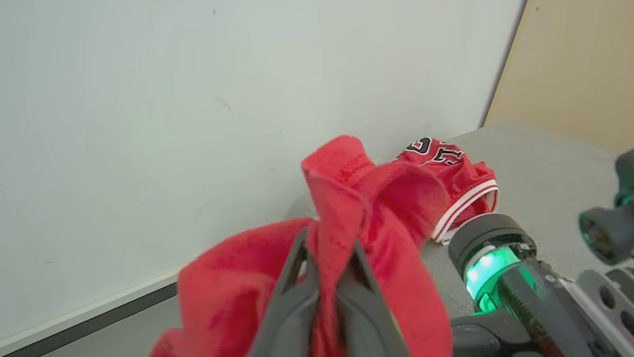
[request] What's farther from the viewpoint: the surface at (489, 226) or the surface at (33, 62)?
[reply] Probably the surface at (33, 62).
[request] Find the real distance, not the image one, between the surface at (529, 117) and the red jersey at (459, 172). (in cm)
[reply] About 123.0 centimeters, straight-line.
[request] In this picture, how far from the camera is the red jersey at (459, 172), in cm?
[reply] Somewhere near 51.4 centimeters.
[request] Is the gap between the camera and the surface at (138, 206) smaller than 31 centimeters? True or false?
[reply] false
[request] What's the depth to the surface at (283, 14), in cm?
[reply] Roughly 75.0 centimeters.
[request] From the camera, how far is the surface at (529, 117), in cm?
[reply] Roughly 150.2 centimeters from the viewpoint.
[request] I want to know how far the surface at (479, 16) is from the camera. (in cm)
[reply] That's 130.3 centimeters.
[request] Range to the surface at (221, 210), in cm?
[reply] It's roughly 82.8 centimeters from the lens.
